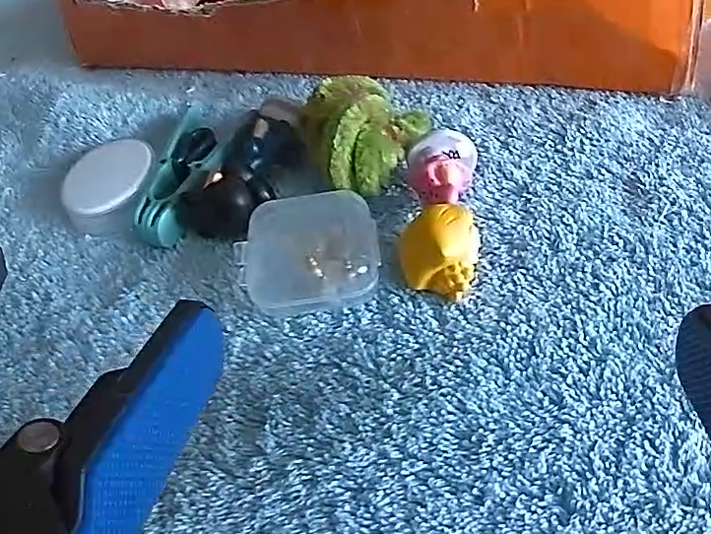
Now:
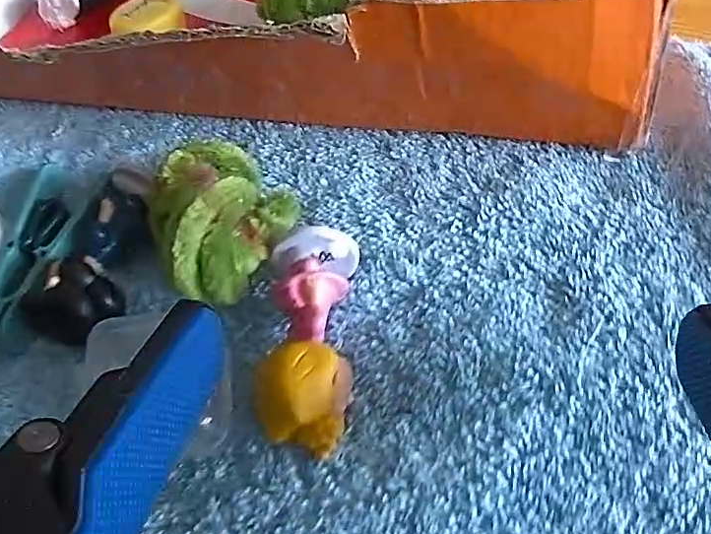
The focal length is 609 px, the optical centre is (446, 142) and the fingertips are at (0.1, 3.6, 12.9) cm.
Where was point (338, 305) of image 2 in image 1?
[464, 190]
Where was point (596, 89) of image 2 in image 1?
[653, 38]
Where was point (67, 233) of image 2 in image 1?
[219, 151]
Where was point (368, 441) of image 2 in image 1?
[492, 289]
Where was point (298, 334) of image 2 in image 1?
[437, 203]
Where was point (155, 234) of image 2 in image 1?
[308, 141]
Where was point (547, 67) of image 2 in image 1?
[617, 18]
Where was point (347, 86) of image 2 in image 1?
[456, 43]
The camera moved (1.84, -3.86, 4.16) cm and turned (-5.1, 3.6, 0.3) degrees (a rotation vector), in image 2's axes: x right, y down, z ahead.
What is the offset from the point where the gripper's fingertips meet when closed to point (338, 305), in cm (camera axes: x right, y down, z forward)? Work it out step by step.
Match in image 1: (464, 190)
Lens distortion: small
With the camera's turn undone = (464, 190) rotated by (5.1, -3.6, -0.3) degrees = (426, 136)
Parallax in y = 136 - 305 = -169 px
Pixels from centre = 136 - 142 = -6 px
Depth = (focal length × move down - pixels from centre × move ahead) / parallax = (609 × (-3.86) - (-6) × 4.16) / (-169) = (-2350.74 - (-24.96)) / (-169) = -2325.78 / (-169) = 13.8 cm
Right of the camera ≈ -2.5 cm
Down from the camera ≈ 3.8 cm
From the fingertips = (right, down, depth) - fingertips = (-2.5, 3.8, 13.8) - (0.1, 3.6, 12.9) = (-2.6, 0.2, 0.9) cm
Between the fingers? maybe
